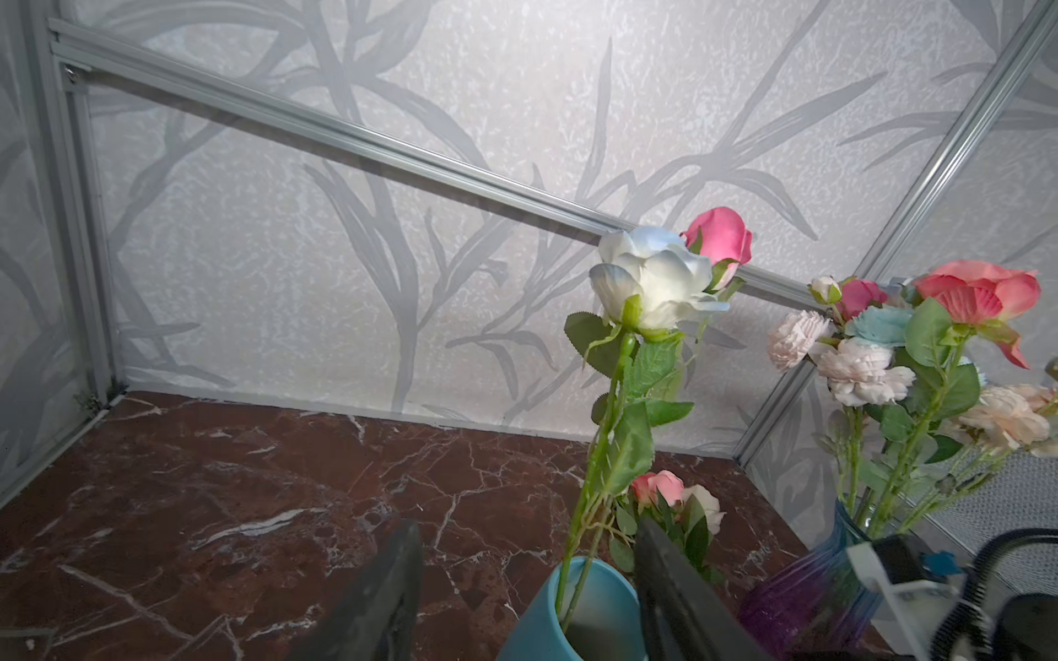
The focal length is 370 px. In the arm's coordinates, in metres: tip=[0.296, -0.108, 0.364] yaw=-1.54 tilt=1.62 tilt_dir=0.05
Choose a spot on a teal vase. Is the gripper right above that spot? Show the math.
Teal vase: at (595, 612)
Where the gripper would land: below the image
Error right in the image ≈ 0.115 m
Error up in the image ≈ 0.102 m
Image right, in the arm's axes = (cos(yaw), sin(yaw)) = (cos(-1.54), sin(-1.54)) = (0.031, -1.000)
Image up, in the arm's axes = (-sin(yaw), cos(yaw)) = (1.000, 0.031)
Move = error right × image right + error up × image up = 0.115 × (0.031, -1.000) + 0.102 × (1.000, 0.031) = (0.106, -0.112) m
New position = tip + move = (0.296, -0.108) + (0.106, -0.112) = (0.402, -0.220) m
Distance to move = √(0.106² + (-0.112)²) = 0.154 m
Lined up (within 0.02 m)? 0.154 ≥ 0.02, so no
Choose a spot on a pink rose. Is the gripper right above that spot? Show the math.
Pink rose: at (719, 243)
Where the gripper would land: below the image
Error right in the image ≈ 0.125 m
Error up in the image ≈ 0.203 m
Image right, in the arm's axes = (cos(yaw), sin(yaw)) = (cos(-1.54), sin(-1.54)) = (0.031, -1.000)
Image up, in the arm's axes = (-sin(yaw), cos(yaw)) = (1.000, 0.031)
Move = error right × image right + error up × image up = 0.125 × (0.031, -1.000) + 0.203 × (1.000, 0.031) = (0.207, -0.119) m
New position = tip + move = (0.296, -0.108) + (0.207, -0.119) = (0.503, -0.227) m
Distance to move = √(0.207² + (-0.119)²) = 0.239 m
Lined up (within 0.02 m)? 0.239 ≥ 0.02, so no
